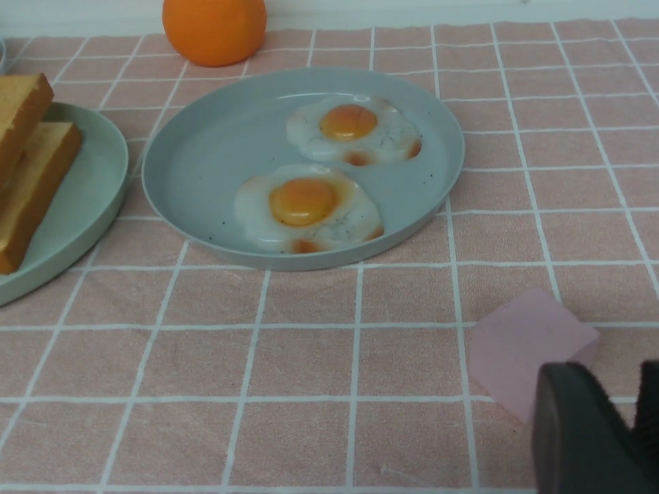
Which is closer to the camera if you compare the pink block near (521, 343) and pixel (257, 213)?
the pink block near (521, 343)

how far apart pixel (321, 366) and pixel (248, 316)
Report lengths in millimetres. A rough figure will do.
48 mm

Depth to pixel (321, 366), please. Report lengths in millimetres. A rough figure will do.
278 mm

